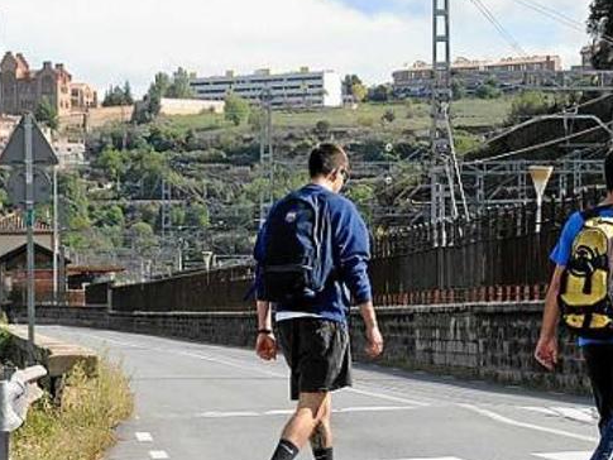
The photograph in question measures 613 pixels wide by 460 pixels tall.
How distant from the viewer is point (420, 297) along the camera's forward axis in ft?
128

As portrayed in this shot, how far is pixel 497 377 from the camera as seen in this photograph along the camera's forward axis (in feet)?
97.4

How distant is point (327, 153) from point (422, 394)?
47.4 feet

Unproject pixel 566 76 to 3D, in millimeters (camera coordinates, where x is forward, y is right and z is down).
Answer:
(46892, 6916, -4078)

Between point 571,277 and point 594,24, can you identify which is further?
point 594,24

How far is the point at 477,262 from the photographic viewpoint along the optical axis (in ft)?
112

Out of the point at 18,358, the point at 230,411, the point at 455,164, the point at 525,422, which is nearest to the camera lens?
the point at 525,422

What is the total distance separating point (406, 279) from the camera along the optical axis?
40.6m

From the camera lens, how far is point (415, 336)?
36.5 metres

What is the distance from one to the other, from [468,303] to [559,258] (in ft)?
76.5

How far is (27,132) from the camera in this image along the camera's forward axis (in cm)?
2478

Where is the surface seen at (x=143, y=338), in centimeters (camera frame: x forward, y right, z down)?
(6600, -611, 405)

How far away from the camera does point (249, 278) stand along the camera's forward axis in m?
57.9

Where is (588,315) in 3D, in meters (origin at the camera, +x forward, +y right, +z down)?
(8.85, 1.42, 0.43)

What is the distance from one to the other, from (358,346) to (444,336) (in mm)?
7442

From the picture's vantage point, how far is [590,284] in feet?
29.0

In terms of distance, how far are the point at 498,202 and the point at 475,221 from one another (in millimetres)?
31240

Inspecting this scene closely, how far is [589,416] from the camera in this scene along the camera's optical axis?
18.0 meters

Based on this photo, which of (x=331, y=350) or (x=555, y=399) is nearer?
(x=331, y=350)

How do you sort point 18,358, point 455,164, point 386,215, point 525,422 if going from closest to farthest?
1. point 525,422
2. point 18,358
3. point 455,164
4. point 386,215

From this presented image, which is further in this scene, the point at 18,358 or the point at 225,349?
the point at 225,349

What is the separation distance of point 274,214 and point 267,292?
40cm

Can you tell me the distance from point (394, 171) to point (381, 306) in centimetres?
3281
